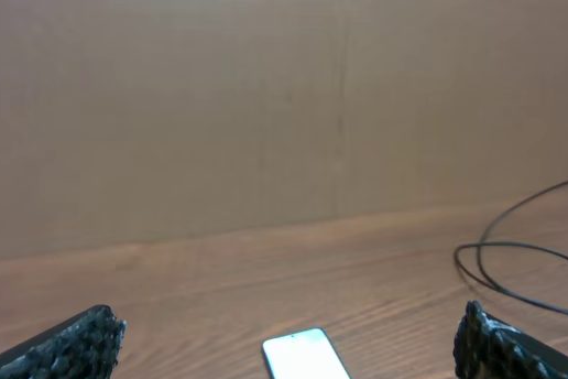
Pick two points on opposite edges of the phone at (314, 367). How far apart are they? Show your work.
Actual size ≈ 7.3 cm
Endpoints: (273, 378), (340, 361)
Size in pixels = √((340 − 273)² + (378 − 361)²) = 69 px
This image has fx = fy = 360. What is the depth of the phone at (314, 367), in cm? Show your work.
Distance from the camera = focal length × actual size / size in pixels = 360 × 7.3 / 69 = 38.1 cm
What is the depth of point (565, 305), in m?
0.479
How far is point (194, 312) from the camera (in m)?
0.460
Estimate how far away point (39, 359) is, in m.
0.069
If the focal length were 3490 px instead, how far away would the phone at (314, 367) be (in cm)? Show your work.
Distance from the camera = focal length × actual size / size in pixels = 3490 × 7.3 / 69 = 369.2 cm
